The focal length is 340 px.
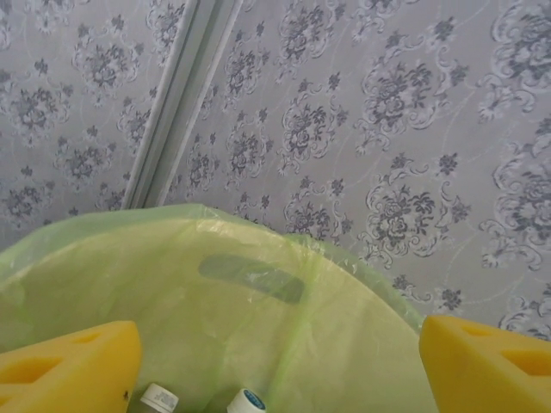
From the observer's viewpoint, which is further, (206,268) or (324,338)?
(324,338)

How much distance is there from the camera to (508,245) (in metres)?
0.193

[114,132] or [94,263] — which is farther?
[114,132]

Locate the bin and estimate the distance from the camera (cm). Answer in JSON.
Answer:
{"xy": [259, 230], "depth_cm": 23.7}

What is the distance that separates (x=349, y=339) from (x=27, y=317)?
20.4 centimetres

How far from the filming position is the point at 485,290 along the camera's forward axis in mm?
201

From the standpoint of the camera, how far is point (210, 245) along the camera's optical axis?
227 millimetres

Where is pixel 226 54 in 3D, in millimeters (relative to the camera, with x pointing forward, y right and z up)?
(375, -56, 171)

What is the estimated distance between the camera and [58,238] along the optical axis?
0.487ft

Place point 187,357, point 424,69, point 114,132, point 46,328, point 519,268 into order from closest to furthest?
point 46,328 → point 519,268 → point 424,69 → point 187,357 → point 114,132

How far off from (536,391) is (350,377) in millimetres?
223

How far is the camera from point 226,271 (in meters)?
0.247

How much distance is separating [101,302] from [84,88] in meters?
0.272

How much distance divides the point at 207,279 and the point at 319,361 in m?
0.114

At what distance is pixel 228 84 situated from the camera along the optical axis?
0.375 m

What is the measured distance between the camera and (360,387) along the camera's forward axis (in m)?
0.248

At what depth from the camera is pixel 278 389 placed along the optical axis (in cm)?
29.3

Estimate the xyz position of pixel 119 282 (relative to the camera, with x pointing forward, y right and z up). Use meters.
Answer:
(0.201, -0.095, -0.046)
